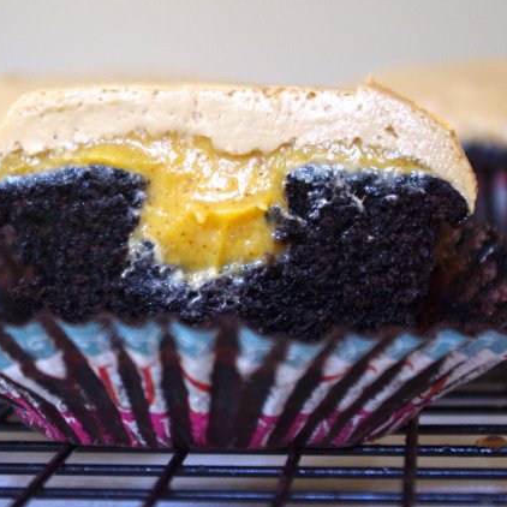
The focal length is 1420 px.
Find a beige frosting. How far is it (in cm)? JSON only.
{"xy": [226, 121], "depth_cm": 19.6}
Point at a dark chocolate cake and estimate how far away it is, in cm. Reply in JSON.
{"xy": [224, 204], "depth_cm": 19.7}
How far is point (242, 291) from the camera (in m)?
0.199
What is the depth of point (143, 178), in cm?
19.9
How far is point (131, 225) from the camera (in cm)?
20.1
